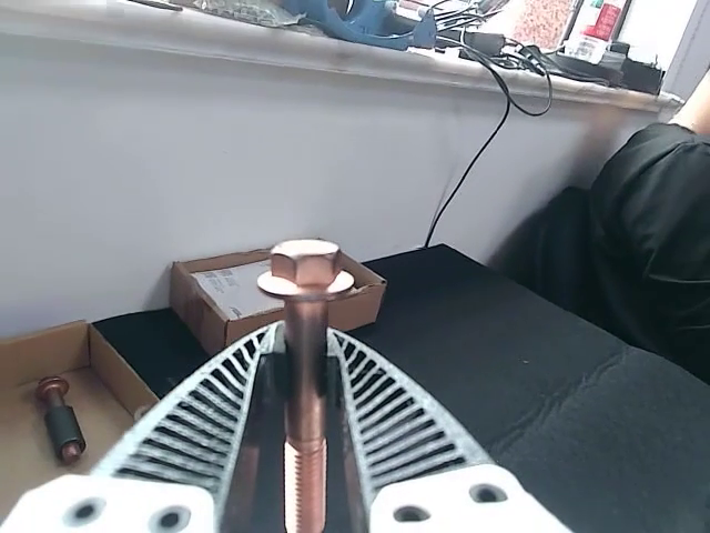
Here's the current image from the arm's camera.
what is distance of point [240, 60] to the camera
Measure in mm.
435

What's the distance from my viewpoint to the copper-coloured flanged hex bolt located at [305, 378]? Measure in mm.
123

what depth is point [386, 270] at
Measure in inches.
25.8

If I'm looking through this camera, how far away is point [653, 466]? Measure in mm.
418

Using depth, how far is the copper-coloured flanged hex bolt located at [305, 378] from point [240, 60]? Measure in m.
0.380

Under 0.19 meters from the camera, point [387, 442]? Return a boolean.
True

